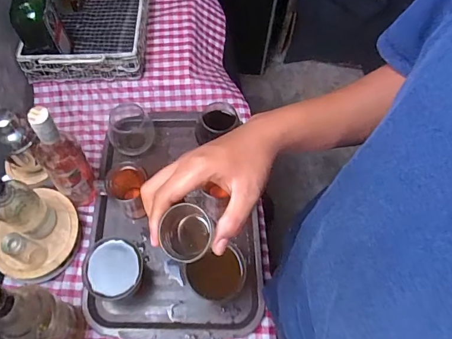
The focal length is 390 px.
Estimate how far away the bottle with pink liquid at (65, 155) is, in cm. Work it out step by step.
Edge pixels: (35, 106), (86, 205)
True size ≈ 18.8 cm
Size in the image = √((86 − 35)² + (205 − 106)²) = 111 px
Distance = focal length × true size ÷ size in the image = 390 × 18.8 ÷ 111 = 66.1 cm
